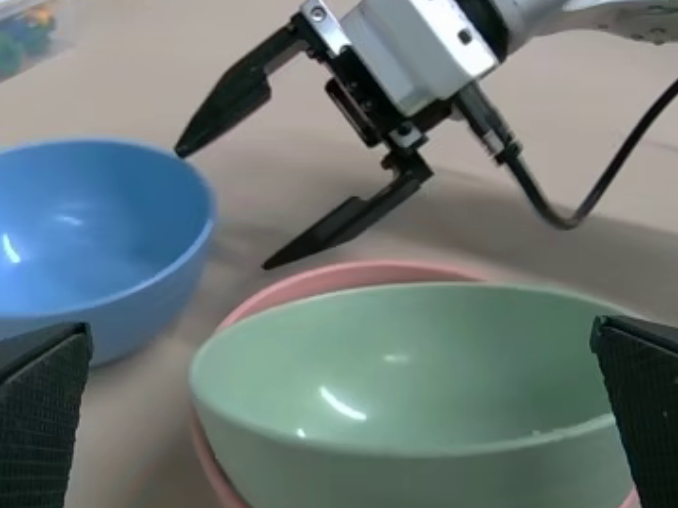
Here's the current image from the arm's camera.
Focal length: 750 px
Query: Quick one: depth of the spot at pixel 269,372?
Result: 25.4 cm
Query: I want to know how far the spot at pixel 571,323 is from the spot at pixel 503,153.
Result: 9.4 cm
Query: Relative to the spot at pixel 571,323, how far back does the spot at pixel 503,153 sit?
Result: 6.9 cm
Query: What's the range from the camera to the spot at pixel 395,67?
Result: 31.1 cm
Query: How far off is the spot at pixel 629,350 from whoever took this picture?
Result: 9.6 cm
Query: Check if the spot at pixel 431,286 is closer to camera than the spot at pixel 301,29. (Y/N)
Result: Y
Query: What's the 3D distance the spot at pixel 431,286 to the spot at pixel 301,29?
Result: 12.5 cm
